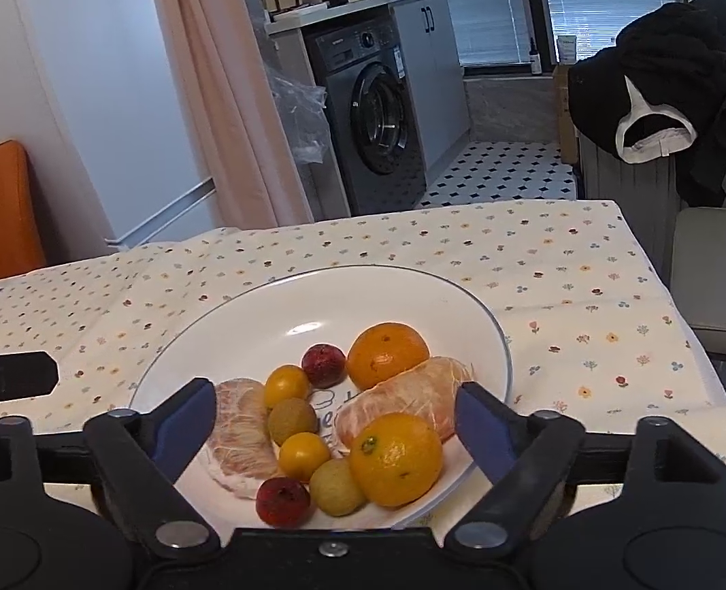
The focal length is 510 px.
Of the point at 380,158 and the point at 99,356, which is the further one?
the point at 380,158

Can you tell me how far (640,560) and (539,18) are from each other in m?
2.78

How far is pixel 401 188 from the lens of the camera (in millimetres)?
2056

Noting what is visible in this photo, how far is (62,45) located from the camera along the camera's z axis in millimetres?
814

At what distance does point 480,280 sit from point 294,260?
171 mm

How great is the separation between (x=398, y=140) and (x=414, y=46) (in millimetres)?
475

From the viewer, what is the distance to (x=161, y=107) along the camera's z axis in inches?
42.11

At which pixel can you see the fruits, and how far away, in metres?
[294,422], 0.252 metres

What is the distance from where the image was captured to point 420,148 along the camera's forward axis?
2157 mm

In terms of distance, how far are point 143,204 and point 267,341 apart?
0.91 m

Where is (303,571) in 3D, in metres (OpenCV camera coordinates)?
(-0.007, 0.032, 0.053)

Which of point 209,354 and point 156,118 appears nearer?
point 209,354

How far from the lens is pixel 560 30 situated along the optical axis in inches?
88.35

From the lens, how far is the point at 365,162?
1.80 m

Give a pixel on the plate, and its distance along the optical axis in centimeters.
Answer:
[480, 329], 26.3 centimeters

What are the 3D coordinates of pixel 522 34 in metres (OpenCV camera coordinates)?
(0.868, -1.369, 2.353)

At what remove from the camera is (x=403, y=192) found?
2074 mm

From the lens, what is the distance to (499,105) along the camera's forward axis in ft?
8.33

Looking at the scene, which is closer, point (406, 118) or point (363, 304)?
point (363, 304)
